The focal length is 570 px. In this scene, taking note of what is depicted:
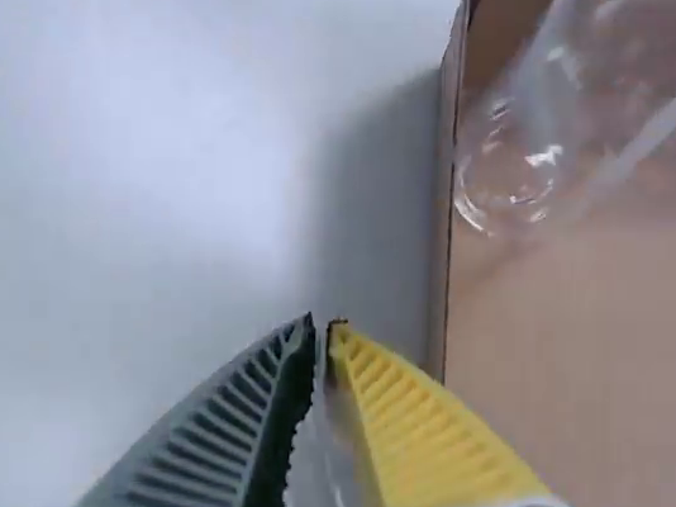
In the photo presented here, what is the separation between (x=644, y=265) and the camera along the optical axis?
0.171 m

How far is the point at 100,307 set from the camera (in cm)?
17.9

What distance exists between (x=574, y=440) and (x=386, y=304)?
0.222 ft

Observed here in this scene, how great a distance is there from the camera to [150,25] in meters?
0.189

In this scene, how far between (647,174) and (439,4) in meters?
0.083

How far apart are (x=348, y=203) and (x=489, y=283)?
0.162 feet

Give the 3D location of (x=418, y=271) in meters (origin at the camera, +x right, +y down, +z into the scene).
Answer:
(0.025, 0.006, 0.175)

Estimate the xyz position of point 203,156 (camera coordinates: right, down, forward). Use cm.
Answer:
(-4.3, -3.1, 18.2)

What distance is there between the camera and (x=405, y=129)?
0.177 metres

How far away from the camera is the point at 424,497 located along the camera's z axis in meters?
0.080

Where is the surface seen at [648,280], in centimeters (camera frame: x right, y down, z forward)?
(9.4, 0.8, 17.1)

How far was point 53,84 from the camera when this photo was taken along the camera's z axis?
0.188 metres

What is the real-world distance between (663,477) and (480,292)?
76 mm

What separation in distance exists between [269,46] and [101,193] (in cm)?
7.1

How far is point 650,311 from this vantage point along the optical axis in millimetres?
170

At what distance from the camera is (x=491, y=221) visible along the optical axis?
0.173 metres

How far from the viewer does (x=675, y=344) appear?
0.169 metres
